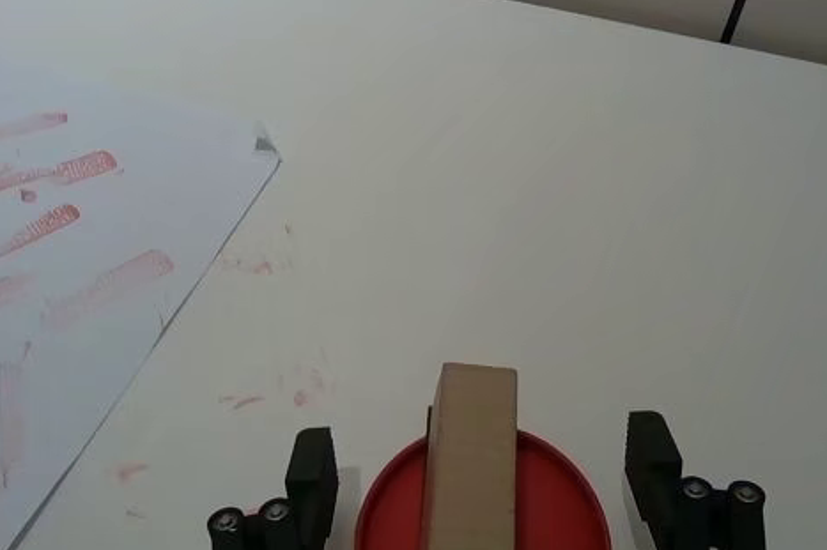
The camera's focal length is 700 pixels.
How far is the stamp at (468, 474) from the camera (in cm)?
17.1
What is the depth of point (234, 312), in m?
0.238
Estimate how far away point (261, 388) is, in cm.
22.2
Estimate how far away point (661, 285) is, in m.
0.258
